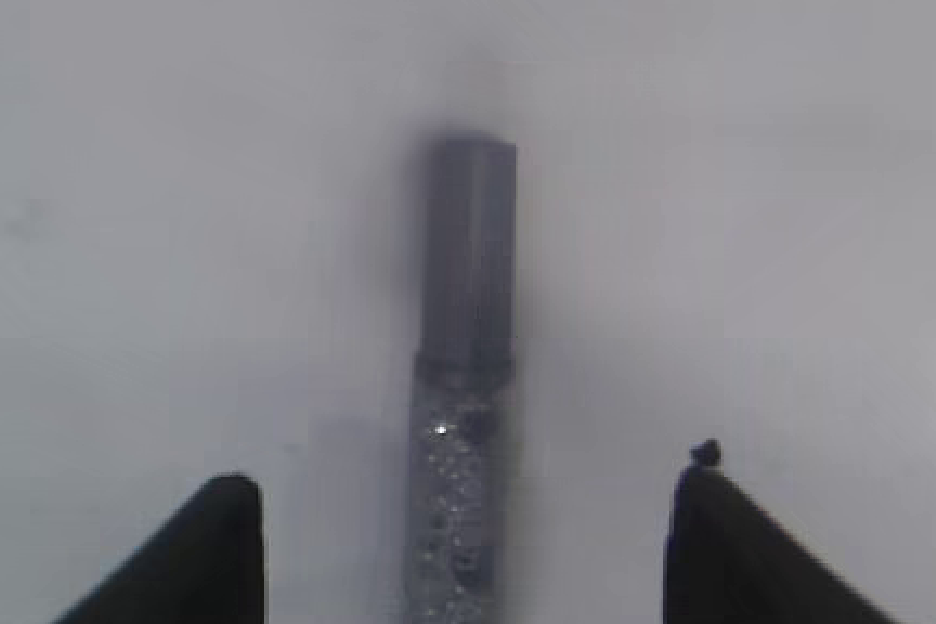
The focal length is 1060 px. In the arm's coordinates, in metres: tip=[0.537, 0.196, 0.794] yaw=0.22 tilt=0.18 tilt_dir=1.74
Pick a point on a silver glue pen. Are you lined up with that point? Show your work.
Silver glue pen: at (460, 521)
Where the gripper would land: (467, 511)
Offset right in the picture ≈ 0.000 m
Offset up in the picture ≈ -0.002 m
Picture right, in the arm's axes = (cos(yaw), sin(yaw)) = (cos(0.22), sin(0.22)) = (0.976, 0.218)
Picture up, in the arm's axes = (-sin(yaw), cos(yaw)) = (-0.218, 0.976)
Move = offset right · picture right + offset up · picture up = 0.000 · (0.976, 0.218) + (-0.002) · (-0.218, 0.976) = (0.000, -0.002) m
Target = tip + move = (0.537, 0.196) + (0.000, -0.002) = (0.537, 0.194) m
Distance to move = √(0.000² + (-0.002)²) = 0.002 m
Lined up (within 0.02 m)? 0.002 < 0.02, so yes
